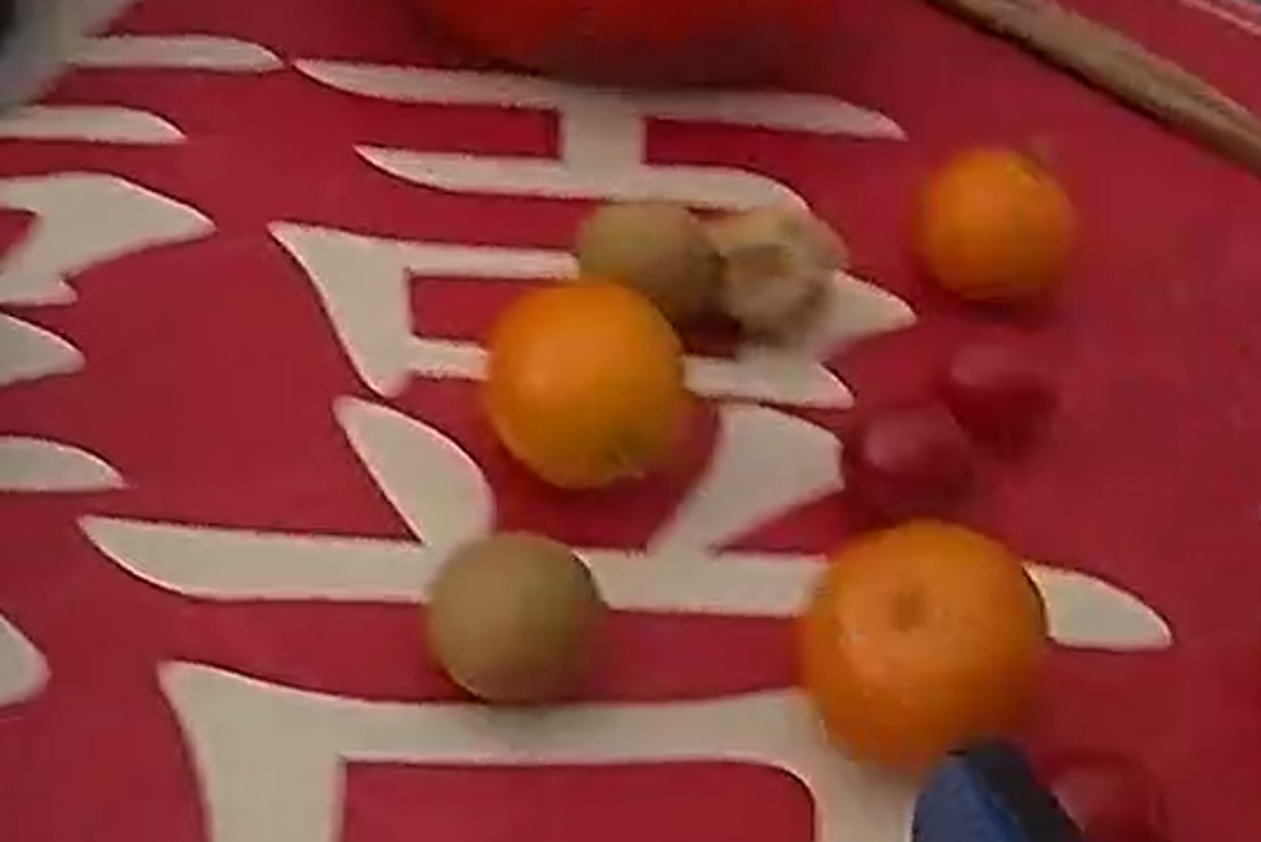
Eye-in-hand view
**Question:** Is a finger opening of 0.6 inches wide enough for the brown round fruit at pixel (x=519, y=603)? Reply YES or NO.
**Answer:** NO

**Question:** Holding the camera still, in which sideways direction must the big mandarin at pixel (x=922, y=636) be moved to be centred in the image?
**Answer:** left

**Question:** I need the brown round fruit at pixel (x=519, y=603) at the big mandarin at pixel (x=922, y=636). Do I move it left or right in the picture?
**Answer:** right

